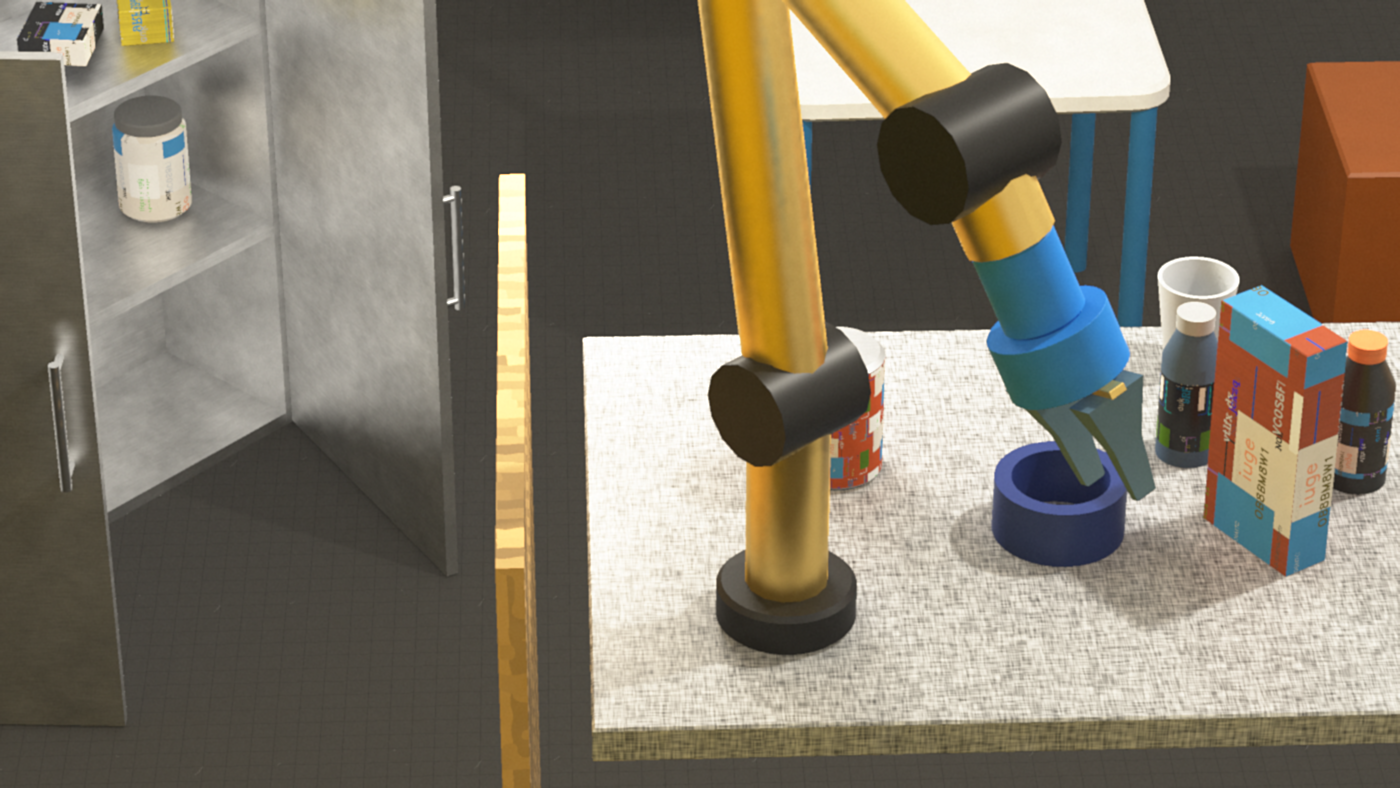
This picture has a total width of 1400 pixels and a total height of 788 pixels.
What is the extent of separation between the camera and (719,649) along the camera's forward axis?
291.0 cm

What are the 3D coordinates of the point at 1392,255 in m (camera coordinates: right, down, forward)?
(0.808, -0.162, 4.603)

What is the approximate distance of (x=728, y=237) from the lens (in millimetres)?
2781

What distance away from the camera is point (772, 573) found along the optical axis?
2.890 m

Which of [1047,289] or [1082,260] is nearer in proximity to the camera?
[1047,289]

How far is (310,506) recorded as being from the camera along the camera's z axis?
4.434m

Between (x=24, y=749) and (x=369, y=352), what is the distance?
590mm

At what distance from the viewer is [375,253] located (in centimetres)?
422.6

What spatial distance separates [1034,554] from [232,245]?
5.318 feet

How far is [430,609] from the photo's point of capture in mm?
4267

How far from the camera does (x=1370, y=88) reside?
4719mm

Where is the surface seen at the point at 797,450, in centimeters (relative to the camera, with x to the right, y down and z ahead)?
(7.0, 4.0, 282.3)

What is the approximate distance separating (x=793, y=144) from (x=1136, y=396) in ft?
1.095

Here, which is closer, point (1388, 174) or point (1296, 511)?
point (1296, 511)

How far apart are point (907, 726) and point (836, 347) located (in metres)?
0.277

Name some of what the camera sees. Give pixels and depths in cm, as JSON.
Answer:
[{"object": "box", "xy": [1274, 429], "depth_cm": 294.3}, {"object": "bottle", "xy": [1187, 388], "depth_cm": 307.5}]

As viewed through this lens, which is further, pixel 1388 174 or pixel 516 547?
pixel 1388 174

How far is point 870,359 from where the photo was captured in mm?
3043
